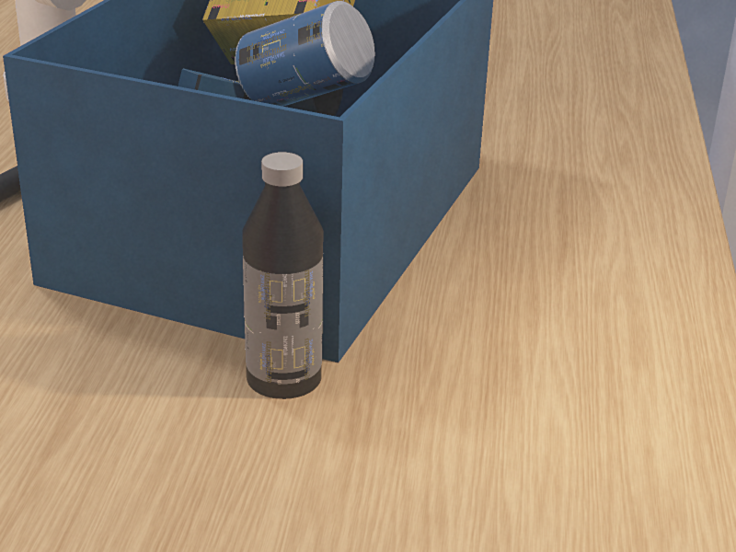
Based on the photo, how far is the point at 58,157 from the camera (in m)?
1.025

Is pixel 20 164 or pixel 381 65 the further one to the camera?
pixel 381 65

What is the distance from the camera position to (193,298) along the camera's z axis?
1.045 meters

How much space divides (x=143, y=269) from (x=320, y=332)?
0.599 ft

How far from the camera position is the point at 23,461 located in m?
0.902

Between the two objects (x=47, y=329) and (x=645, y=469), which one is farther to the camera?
(x=47, y=329)

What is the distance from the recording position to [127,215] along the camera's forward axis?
102.8 centimetres

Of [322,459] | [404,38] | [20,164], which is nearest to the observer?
[322,459]

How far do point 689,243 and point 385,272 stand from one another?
1.075 feet

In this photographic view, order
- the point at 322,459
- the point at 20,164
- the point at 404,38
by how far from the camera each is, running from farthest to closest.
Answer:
1. the point at 404,38
2. the point at 20,164
3. the point at 322,459

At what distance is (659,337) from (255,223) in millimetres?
384

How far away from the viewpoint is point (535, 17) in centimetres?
176.3

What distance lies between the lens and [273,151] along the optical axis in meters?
0.941

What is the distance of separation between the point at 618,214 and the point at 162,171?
50.1 cm

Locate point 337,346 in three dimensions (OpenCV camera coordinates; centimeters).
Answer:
(-2.6, 5.8, 101.2)

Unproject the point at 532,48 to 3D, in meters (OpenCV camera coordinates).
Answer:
(0.222, -0.308, 1.655)

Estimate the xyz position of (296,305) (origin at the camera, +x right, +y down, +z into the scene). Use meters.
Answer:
(-0.054, 0.023, 0.932)

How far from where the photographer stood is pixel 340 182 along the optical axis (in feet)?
3.058

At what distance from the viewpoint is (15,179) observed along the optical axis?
1240mm

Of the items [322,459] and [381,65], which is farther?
[381,65]

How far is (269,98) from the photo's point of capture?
1.114 m

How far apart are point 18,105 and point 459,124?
434mm

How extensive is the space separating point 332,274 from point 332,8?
0.810 ft
